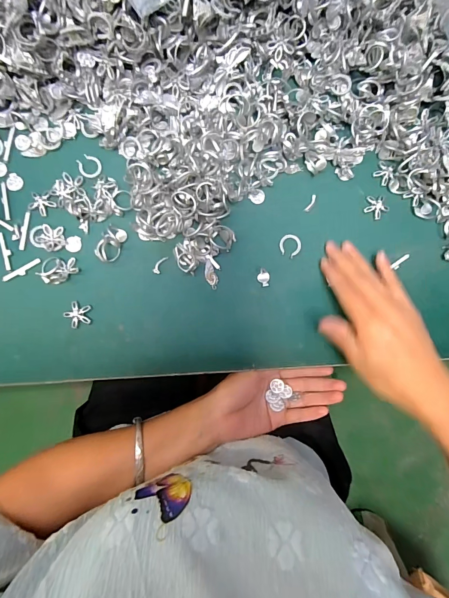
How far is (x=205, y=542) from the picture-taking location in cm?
18.9

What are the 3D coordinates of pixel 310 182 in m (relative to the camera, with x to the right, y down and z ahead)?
(0.088, -0.118, 0.341)

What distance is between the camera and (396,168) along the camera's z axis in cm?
34.0

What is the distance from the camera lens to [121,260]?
326 millimetres

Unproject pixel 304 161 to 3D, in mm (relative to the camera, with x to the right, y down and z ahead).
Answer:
(81, -138, 339)

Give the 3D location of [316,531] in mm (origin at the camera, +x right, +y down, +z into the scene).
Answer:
(54, 138, 198)

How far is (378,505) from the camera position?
3.651 feet

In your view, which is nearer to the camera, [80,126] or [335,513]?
[335,513]

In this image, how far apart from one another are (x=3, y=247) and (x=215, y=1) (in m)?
0.30

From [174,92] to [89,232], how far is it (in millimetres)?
161

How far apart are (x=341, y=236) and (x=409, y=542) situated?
1168 millimetres

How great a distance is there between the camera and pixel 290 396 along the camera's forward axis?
0.36 m

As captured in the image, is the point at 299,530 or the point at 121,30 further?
the point at 121,30

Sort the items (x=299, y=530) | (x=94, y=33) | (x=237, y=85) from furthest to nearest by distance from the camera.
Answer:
1. (x=237, y=85)
2. (x=94, y=33)
3. (x=299, y=530)

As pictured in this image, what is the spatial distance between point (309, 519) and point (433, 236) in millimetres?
291

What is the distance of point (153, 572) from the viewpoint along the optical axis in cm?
17.3

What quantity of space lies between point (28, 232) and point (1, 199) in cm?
4.0

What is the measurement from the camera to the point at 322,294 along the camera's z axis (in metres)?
0.33

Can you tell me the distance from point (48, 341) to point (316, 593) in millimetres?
283

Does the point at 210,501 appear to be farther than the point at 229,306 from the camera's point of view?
No

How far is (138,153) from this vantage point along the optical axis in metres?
0.33

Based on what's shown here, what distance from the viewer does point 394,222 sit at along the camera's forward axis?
34.3cm

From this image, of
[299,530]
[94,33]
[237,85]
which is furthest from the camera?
[237,85]
